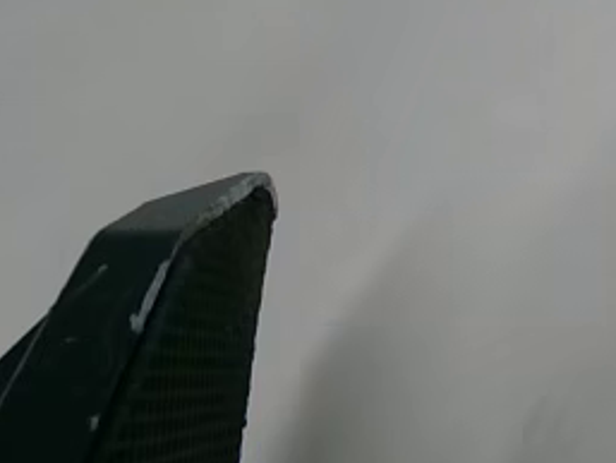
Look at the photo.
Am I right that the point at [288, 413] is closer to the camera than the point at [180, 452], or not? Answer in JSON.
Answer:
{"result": false}
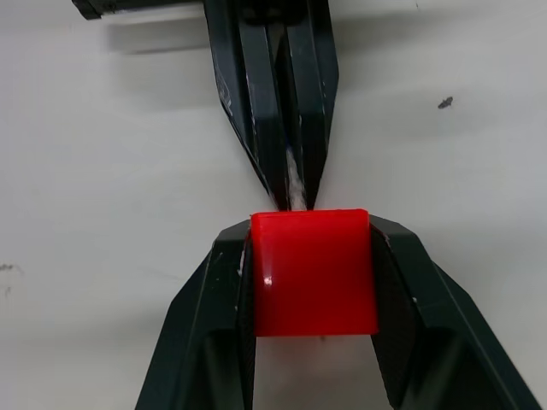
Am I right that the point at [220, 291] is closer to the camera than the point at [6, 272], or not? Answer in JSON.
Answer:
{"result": true}
